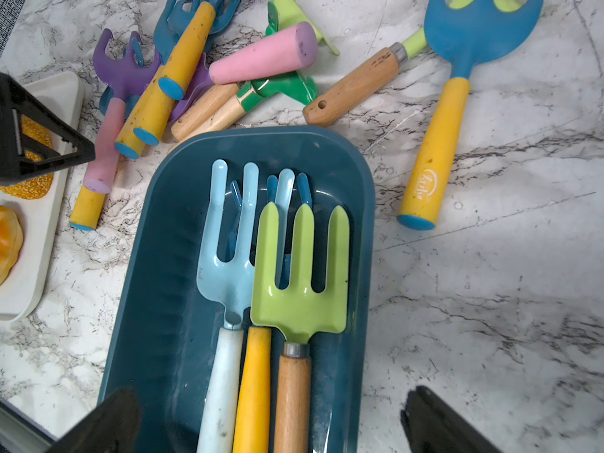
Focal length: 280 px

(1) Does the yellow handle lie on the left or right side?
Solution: right
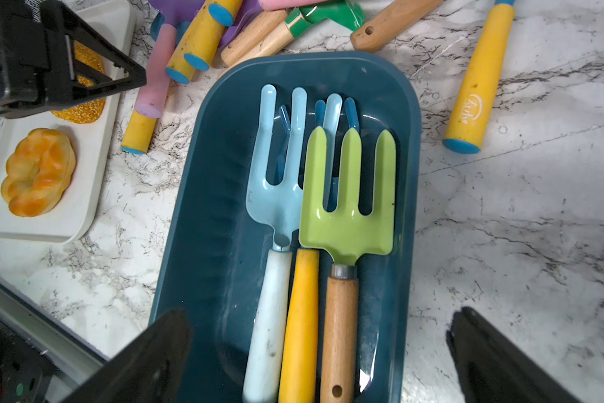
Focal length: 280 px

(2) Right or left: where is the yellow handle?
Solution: right
